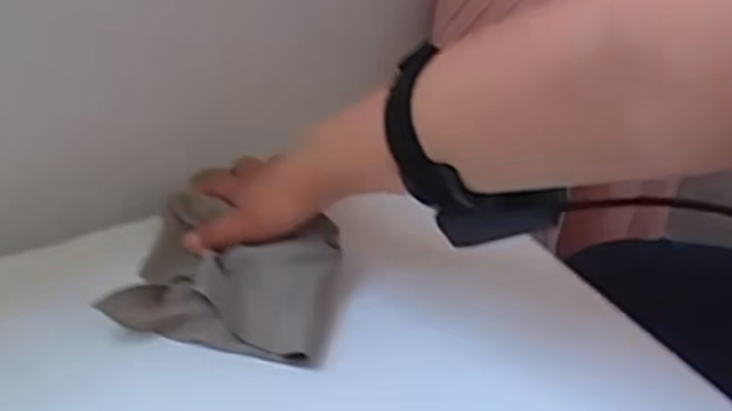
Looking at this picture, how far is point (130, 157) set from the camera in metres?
0.818

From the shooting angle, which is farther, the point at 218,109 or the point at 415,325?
the point at 218,109

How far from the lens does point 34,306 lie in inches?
19.43

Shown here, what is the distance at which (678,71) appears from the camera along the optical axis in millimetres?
300

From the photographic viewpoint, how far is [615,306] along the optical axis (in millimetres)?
501

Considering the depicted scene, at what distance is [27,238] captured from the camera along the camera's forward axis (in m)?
0.836

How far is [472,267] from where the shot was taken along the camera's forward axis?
518 mm

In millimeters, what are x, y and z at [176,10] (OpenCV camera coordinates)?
(-171, -176, 709)

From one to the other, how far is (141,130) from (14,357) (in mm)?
357

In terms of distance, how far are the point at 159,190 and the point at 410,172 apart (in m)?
0.502

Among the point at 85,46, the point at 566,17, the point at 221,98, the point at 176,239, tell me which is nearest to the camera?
the point at 566,17

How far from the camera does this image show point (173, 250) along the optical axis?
506 millimetres

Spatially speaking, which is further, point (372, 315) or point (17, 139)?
point (17, 139)

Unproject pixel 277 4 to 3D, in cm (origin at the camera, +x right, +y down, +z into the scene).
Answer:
(-8.1, -18.4, 71.9)

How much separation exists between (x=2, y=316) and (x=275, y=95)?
389mm

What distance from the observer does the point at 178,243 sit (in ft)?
1.668

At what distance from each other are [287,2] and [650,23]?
1.551 ft

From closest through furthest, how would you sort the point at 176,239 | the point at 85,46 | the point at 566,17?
the point at 566,17 < the point at 176,239 < the point at 85,46

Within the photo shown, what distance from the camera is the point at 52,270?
50.3 cm

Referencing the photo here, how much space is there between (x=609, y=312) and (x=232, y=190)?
0.847ft

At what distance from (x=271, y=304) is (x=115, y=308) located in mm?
87

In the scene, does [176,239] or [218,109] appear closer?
[176,239]

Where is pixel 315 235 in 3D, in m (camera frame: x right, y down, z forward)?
(-0.032, 0.019, 0.486)
